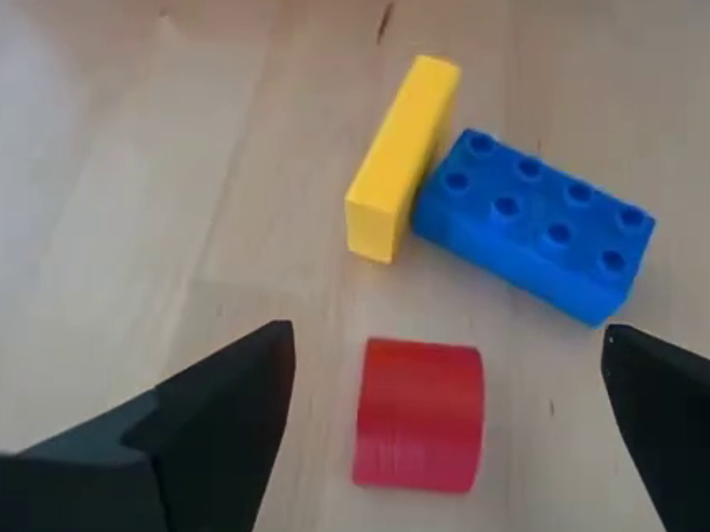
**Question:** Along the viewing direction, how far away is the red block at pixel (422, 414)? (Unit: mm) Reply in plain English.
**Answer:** 129 millimetres.

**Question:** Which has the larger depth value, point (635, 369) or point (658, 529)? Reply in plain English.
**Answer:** Point (658, 529).

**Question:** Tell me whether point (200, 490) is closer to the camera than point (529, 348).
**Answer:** yes

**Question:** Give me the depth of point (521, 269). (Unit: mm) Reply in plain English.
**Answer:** That's 154 millimetres.

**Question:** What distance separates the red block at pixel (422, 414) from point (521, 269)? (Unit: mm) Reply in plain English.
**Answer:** approx 54 millimetres

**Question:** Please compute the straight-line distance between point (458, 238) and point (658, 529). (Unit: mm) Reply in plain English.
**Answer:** Close to 95 millimetres.

